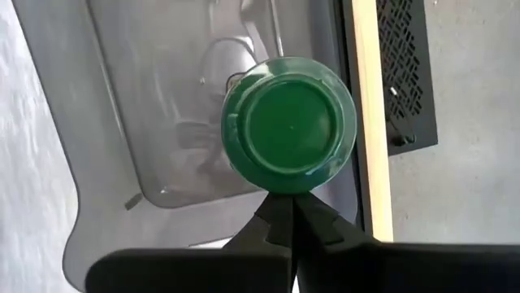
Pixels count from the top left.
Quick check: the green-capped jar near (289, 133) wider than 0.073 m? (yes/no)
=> no
